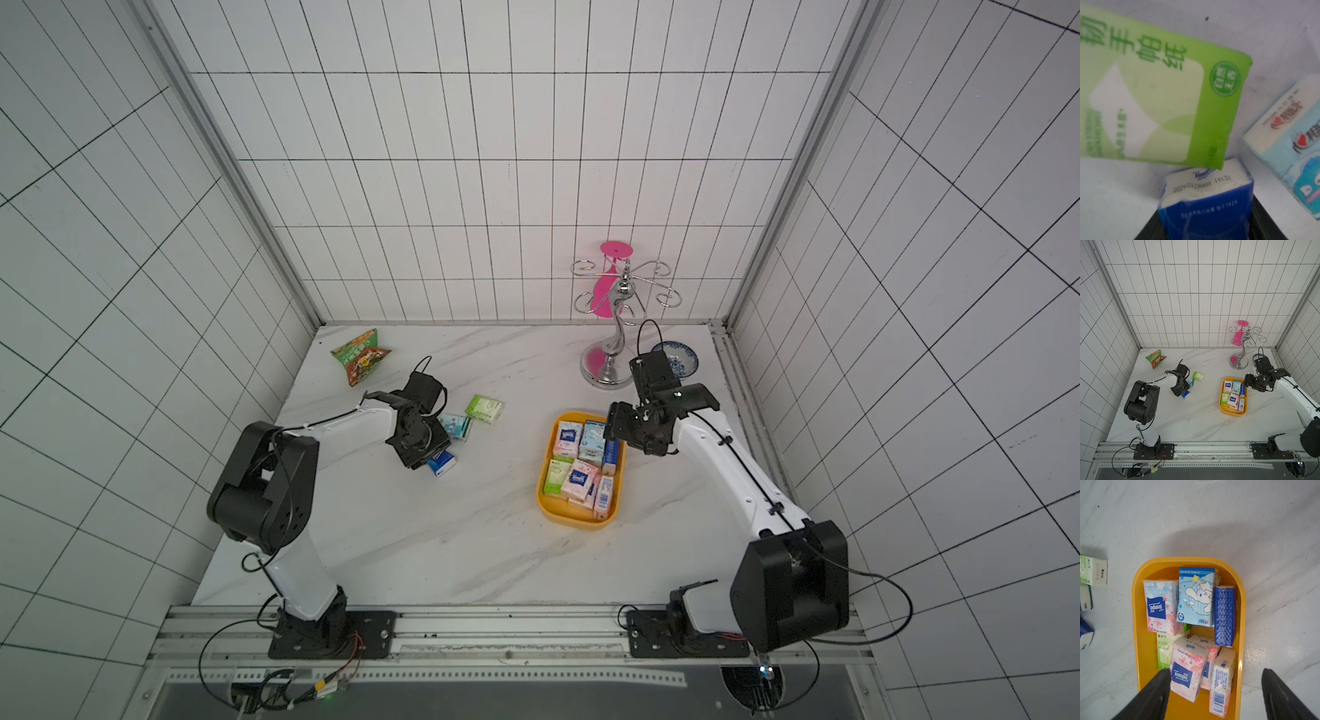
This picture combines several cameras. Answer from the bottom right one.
Relative to the end effector, the yellow storage box at [1135, 625] falls on the left.
The camera sees the yellow storage box at [1135, 625] at a depth of 20.2 cm.
